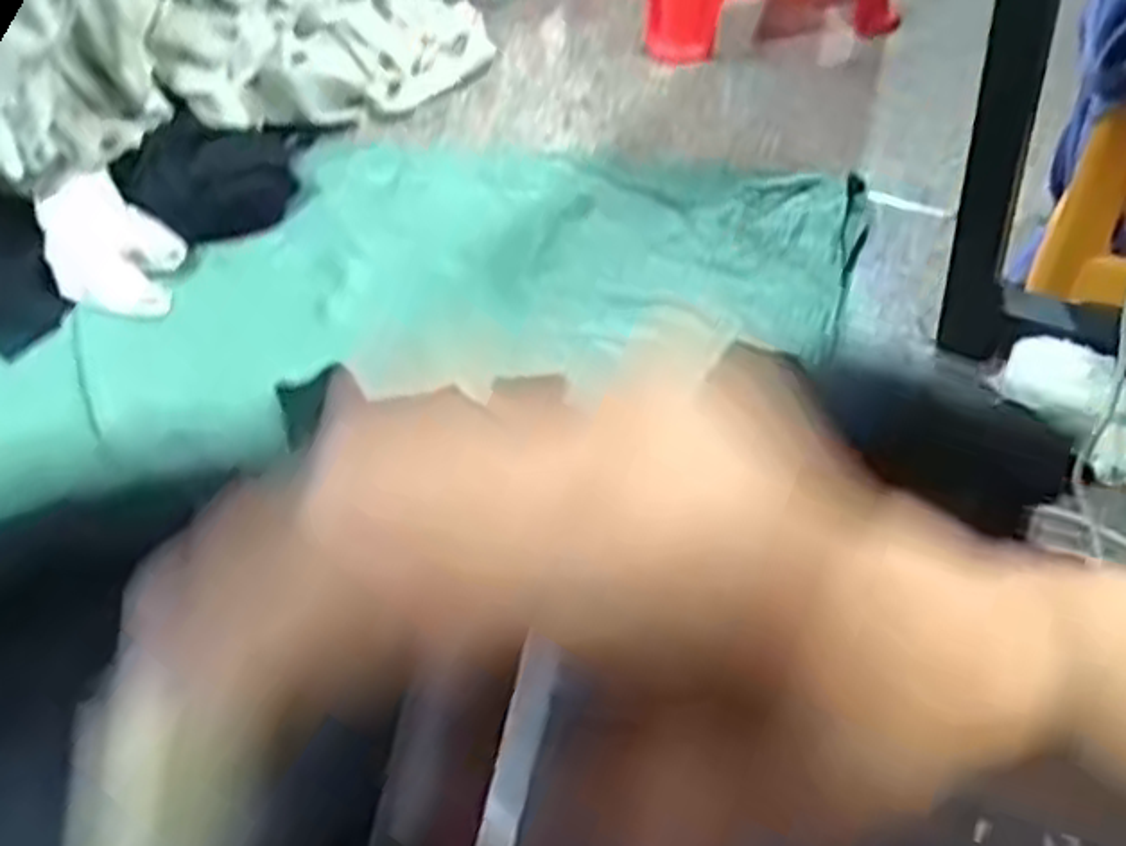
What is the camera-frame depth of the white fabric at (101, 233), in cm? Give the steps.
Opposite edges: (43, 246), (187, 246)
Real size parallel to the image plane ~ 19.1 cm
Apparent size = 187 - 43 = 144 px
Focal length ~ 1120 px
Distance = focal length * real size / apparent size = 1120 * 19.1 / 144 = 148.6 cm
